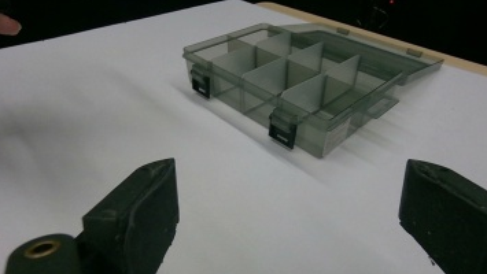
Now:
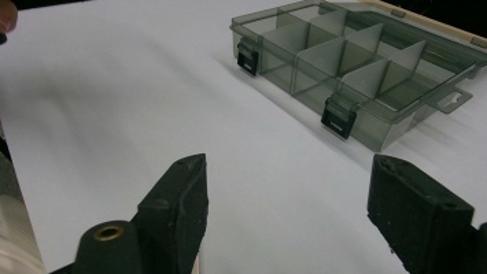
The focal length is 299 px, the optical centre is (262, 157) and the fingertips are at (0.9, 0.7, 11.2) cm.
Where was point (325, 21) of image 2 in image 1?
[271, 43]
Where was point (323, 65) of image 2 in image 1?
[269, 84]
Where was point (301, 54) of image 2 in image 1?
[245, 75]
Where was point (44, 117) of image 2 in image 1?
[8, 151]
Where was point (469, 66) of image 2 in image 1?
[397, 74]
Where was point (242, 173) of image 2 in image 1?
[196, 188]
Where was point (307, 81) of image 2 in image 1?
[255, 100]
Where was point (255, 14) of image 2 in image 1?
[205, 42]
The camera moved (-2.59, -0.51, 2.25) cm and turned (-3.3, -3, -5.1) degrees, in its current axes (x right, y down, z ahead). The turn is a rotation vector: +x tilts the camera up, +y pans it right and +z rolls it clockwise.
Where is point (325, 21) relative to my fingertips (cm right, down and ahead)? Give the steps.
In image 1: (271, 43)
Lens distortion: small
With the camera's turn undone = (271, 43) rotated by (3.3, 3, 5.1) degrees = (298, 24)
Parallax in x = 298 - 325 = -27 px
Pixels from centre = 298 - 262 = 36 px
Depth = (focal length * move right - pixels from centre * move ahead) / parallax = (299 * (-2.59) - 36 * 2.25) / (-27) = (-774.41 - 81) / (-27) = -855.41 / (-27) = 31.7 cm
Right of the camera = (x - centre x) * depth / focal length = (325 - 262) * 31.7 / 299 = 6.7 cm
Down from the camera = (y - centre y) * depth / focal length = (21 - 157) * 31.7 / 299 = -14.4 cm
From the fingertips = (right, down, depth) - fingertips = (6.7, -14.4, 31.7) - (0.9, 0.7, 11.2) = (5.8, -15.1, 20.5) cm
Would the fingertips close on that exact spot? no
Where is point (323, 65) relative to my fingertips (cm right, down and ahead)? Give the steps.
In image 1: (269, 84)
Lens distortion: small
With the camera's turn undone = (269, 84) rotated by (3.3, 3, 5.1) degrees = (292, 67)
Parallax in x = 292 - 323 = -31 px
Pixels from centre = 292 - 262 = 30 px
Depth = (focal length * move right - pixels from centre * move ahead) / parallax = (299 * (-2.59) - 30 * 2.25) / (-31) = (-774.41 - 67.5) / (-31) = -841.91 / (-31) = 27.2 cm
Right of the camera = (x - centre x) * depth / focal length = (323 - 262) * 27.2 / 299 = 5.5 cm
Down from the camera = (y - centre y) * depth / focal length = (65 - 157) * 27.2 / 299 = -8.4 cm
From the fingertips = (right, down, depth) - fingertips = (5.5, -8.4, 27.2) - (0.9, 0.7, 11.2) = (4.6, -9.1, 16.0) cm
Would the fingertips close on that exact spot? no
